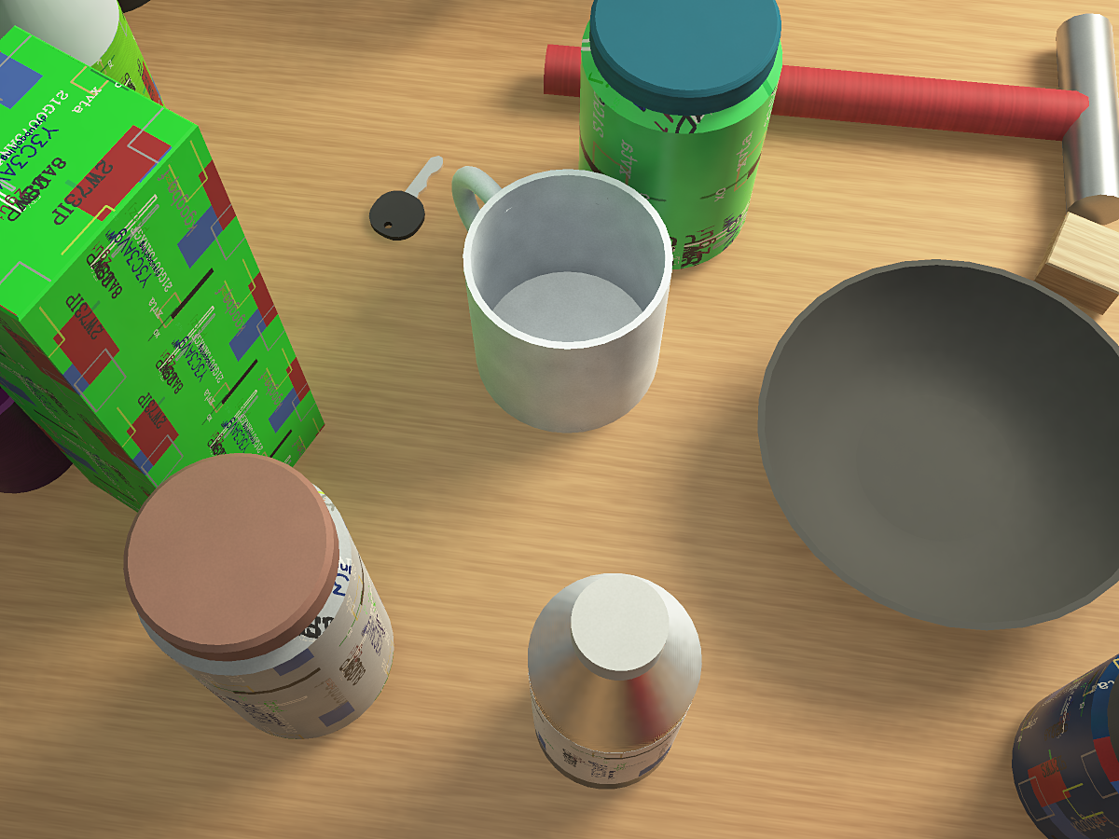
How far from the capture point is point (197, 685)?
1.704ft

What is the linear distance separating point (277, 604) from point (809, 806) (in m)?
0.24

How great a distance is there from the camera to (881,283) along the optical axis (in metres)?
0.56

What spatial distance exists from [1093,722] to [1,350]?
1.248 feet

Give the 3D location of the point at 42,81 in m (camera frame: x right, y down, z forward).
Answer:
(-0.155, -0.101, 0.375)

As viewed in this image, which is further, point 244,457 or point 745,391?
point 745,391

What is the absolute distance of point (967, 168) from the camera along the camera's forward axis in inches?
24.60

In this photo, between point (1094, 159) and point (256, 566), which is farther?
point (1094, 159)

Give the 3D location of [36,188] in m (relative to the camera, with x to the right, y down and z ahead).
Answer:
(-0.150, -0.066, 0.359)

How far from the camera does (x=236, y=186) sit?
0.62 metres

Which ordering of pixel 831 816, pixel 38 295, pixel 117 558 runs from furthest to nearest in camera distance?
pixel 117 558 → pixel 831 816 → pixel 38 295

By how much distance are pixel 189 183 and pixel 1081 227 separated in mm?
412

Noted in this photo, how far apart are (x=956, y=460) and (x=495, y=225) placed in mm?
228

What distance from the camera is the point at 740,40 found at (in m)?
0.49

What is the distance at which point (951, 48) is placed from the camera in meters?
0.66

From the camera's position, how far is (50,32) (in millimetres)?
474

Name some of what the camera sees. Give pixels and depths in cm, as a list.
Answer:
- hammer [965,106]: 61.2 cm
- key [404,206]: 61.3 cm

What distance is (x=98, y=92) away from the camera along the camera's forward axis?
1.226ft
